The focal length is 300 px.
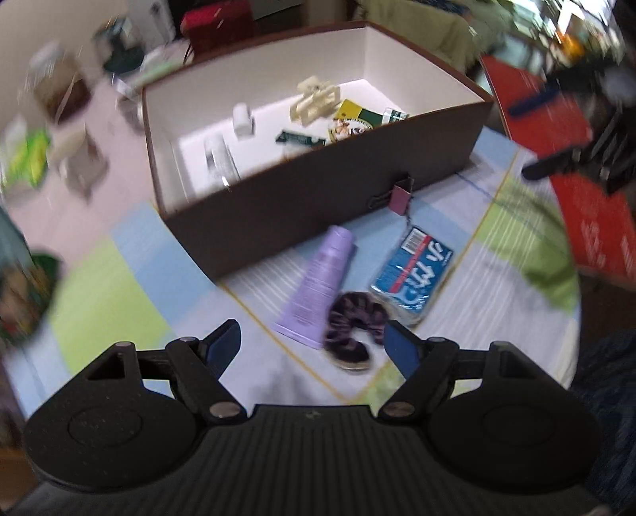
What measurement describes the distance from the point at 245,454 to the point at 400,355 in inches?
3.35

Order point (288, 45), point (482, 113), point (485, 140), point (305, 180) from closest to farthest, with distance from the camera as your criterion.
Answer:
point (305, 180) < point (482, 113) < point (288, 45) < point (485, 140)

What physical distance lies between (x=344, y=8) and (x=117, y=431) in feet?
7.752

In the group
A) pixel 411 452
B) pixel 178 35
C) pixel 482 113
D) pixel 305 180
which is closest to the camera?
pixel 411 452

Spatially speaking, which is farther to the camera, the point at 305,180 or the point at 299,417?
the point at 305,180

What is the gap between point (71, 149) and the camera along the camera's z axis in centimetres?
29.9

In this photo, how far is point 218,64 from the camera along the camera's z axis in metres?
0.317

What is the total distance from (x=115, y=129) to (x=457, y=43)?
184.6cm

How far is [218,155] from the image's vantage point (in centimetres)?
33.3

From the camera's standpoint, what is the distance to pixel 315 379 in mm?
241

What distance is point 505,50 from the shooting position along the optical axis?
2.293 metres

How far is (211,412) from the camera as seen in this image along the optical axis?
5.8cm

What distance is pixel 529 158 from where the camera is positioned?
0.362 metres

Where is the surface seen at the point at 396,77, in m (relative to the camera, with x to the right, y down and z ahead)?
(0.126, -0.261, 0.372)

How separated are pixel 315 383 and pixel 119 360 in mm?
193

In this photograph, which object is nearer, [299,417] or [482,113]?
[299,417]

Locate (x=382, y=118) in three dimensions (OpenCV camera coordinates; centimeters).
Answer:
(9.4, -17.9, 35.7)

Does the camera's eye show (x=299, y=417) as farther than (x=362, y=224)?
No

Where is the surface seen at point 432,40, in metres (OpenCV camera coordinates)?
(0.755, -1.329, 1.385)

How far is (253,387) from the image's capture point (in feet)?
0.785

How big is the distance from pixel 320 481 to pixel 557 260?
0.393m

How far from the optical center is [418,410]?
60mm

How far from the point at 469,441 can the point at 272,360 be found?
223 mm
